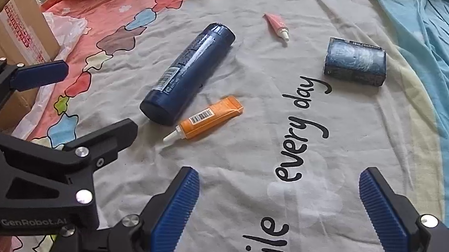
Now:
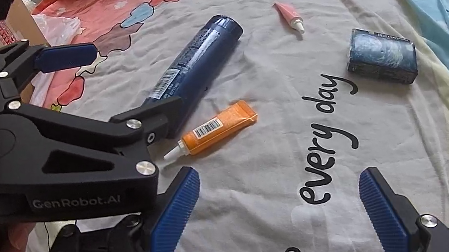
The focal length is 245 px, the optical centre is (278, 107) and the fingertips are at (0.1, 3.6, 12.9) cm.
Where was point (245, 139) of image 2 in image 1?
[232, 127]
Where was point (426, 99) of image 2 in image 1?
[394, 99]
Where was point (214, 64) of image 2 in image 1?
[209, 65]
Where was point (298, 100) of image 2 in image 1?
[278, 97]
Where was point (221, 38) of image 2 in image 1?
[216, 43]
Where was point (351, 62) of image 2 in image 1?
[327, 66]
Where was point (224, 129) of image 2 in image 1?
[215, 117]
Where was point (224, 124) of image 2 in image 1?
[215, 113]
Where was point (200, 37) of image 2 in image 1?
[198, 41]
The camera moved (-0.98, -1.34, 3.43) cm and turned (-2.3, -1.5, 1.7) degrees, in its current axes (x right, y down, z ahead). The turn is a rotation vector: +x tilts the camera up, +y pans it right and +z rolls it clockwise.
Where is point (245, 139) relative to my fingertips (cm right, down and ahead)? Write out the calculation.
In image 1: (232, 127)
Lens distortion: small
With the camera's turn undone = (232, 127) rotated by (2.3, 1.5, -1.7) degrees = (239, 118)
Disparity in y = 118 − 139 = -21 px
Pixels from centre = 118 − 107 = 11 px
Depth = (focal length × move down − pixels from centre × move ahead) ÷ disparity = (245 × (-1.34) − 11 × 3.43) ÷ (-21) = (-328.3 − 37.73) ÷ (-21) = -366.03 ÷ (-21) = 17.4 cm
Right of the camera = (x − centre x) × depth ÷ focal length = (245 − 278) × 17.4 ÷ 245 = -2.3 cm
Down from the camera = (y − centre y) × depth ÷ focal length = (139 − 107) × 17.4 ÷ 245 = 2.3 cm
Offset = (right, down, depth) − fingertips = (-2.3, 2.3, 17.4) − (0.1, 3.6, 12.9) = (-2.4, -1.3, 4.5) cm
Between the fingers? no
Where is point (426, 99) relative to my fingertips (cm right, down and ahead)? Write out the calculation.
In image 1: (394, 99)
Lens distortion: too large to triangulate
Estimated depth ≈ 18.8 cm
Right of the camera ≈ 13.1 cm
Down from the camera ≈ -0.7 cm
Offset = (right, down, depth) − fingertips = (13.1, -0.7, 18.8) − (0.1, 3.6, 12.9) = (13.0, -4.3, 5.9) cm
Between the fingers? no
